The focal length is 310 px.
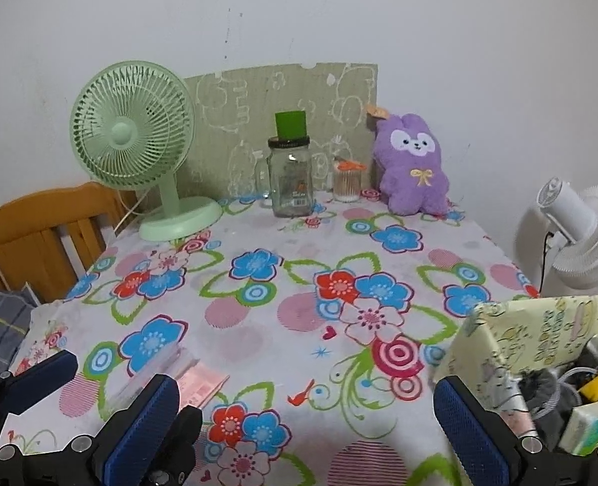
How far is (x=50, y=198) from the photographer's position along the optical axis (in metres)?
0.620

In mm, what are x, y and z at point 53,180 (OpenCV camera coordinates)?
(-656, -200, 627)

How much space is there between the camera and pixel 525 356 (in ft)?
0.631

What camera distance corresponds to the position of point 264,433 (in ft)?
0.684

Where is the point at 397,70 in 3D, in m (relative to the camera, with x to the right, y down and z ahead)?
(0.201, -0.373, 0.559)

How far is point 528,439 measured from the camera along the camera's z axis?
56 mm

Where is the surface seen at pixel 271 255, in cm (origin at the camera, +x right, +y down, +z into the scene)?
(-3.9, 1.8, 44.6)

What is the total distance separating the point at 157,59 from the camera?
0.530m

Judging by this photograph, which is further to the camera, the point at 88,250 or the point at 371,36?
the point at 88,250

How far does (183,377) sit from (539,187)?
92.6 centimetres

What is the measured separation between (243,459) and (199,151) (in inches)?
23.99

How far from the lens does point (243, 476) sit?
6.88 inches

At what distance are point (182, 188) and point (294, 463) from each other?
0.632 meters

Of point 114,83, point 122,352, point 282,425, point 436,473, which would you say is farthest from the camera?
point 114,83

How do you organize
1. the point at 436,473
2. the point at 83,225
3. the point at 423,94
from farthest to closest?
the point at 83,225 → the point at 423,94 → the point at 436,473

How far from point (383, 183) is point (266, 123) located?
0.273 metres

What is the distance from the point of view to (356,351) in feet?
0.917

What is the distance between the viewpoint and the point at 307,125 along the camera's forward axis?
24.50 inches

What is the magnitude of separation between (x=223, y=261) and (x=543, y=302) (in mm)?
400

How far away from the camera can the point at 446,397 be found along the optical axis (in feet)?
0.304

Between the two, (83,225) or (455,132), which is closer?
(455,132)

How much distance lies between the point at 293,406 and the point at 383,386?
8.1 centimetres
